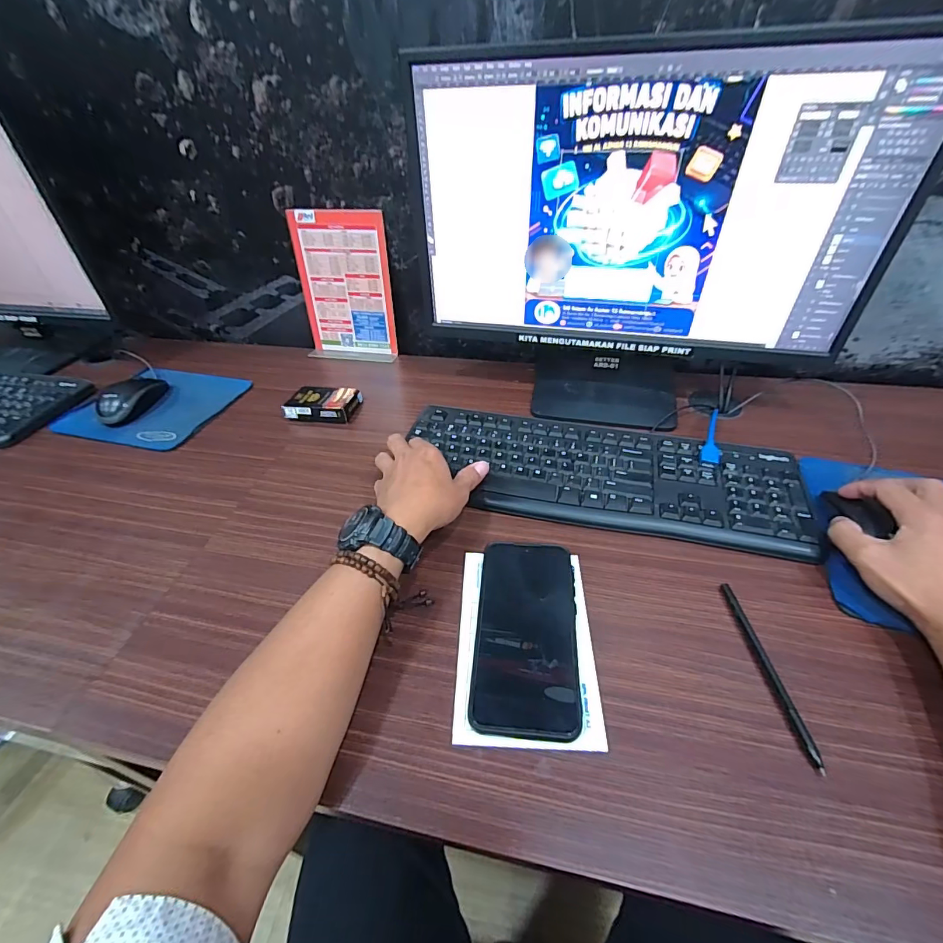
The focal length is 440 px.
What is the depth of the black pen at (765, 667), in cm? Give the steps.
Edges: (721, 584), (823, 775)
Real span across the line of sight ~ 16.5 cm
Span in the image = sqrt((823 - 721)**2 + (775 - 584)**2) = 217 px
Distance = focal length * real span / span in the image = 440 * 16.5 / 217 = 33.5 cm
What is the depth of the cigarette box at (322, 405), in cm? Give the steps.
Edges: (283, 404), (360, 406)
Real span across the line of sight ~ 10.7 cm
Span in the image = sqrt((360 - 283)**2 + (406 - 404)**2) = 77 px
Distance = focal length * real span / span in the image = 440 * 10.7 / 77 = 61.1 cm
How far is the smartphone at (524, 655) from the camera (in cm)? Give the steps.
Edges: (533, 545), (523, 739)
Real span across the line of sight ~ 15.9 cm
Span in the image = sqrt((533 - 523)**2 + (739 - 545)**2) = 194 px
Distance = focal length * real span / span in the image = 440 * 15.9 / 194 = 36.1 cm
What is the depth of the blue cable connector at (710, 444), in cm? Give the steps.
Edges: (717, 408), (707, 464)
Real span across the line of sight ~ 6.4 cm
Span in the image = sqrt((717 - 707)**2 + (464 - 408)**2) = 57 px
Distance = focal length * real span / span in the image = 440 * 6.4 / 57 = 49.4 cm
